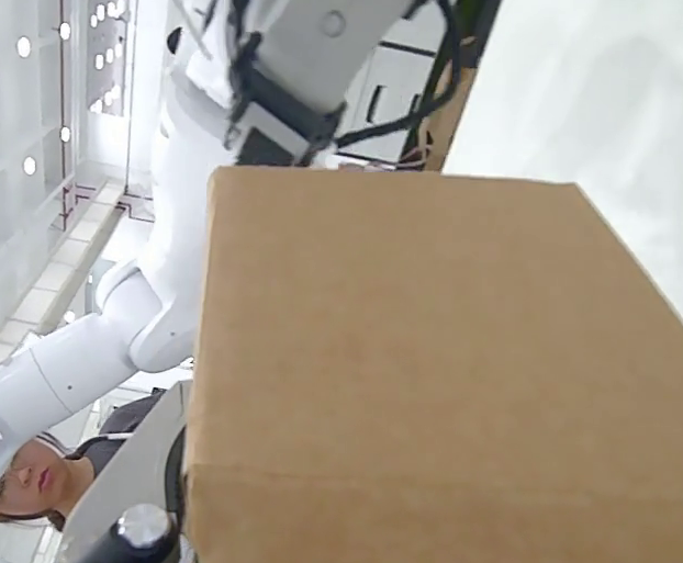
Quick one: depth of the carton at <473, 504>?
(A) 1.1 cm
(B) 3.6 cm
(C) 6.4 cm
(D) 2.0 cm
(C)

I want to know how far point <212, 452> is from the camera.
(A) 11.9 cm
(B) 6.1 cm
(B)

How far is it from the carton at <473, 504> over to point <147, 338>?
(A) 114.9 cm
(B) 28.0 cm
(C) 71.7 cm
(D) 44.8 cm
(D)

Point <209, 474> vs point <493, 363>: is the first one farther from the camera?
(A) Yes
(B) No
(B)

Please report the distance between the lens and point <28, 102>.
(A) 995.9 cm
(B) 608.7 cm
(B)

Of point <51, 498> and point <147, 338>, which one is farther from the camera?
(A) point <51, 498>
(B) point <147, 338>
(A)

Work out how far point <265, 193> is from the camera's viewpoint.
(A) 11.2 cm
(B) 50.6 cm
(C) 23.8 cm
(D) 5.2 cm
(A)

